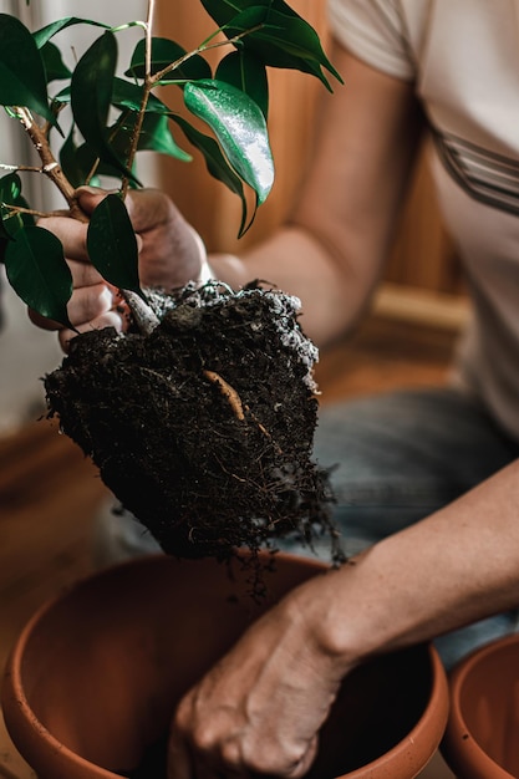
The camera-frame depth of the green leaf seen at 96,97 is sixty-three centimetres.
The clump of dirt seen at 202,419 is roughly thirteen centimetres across.
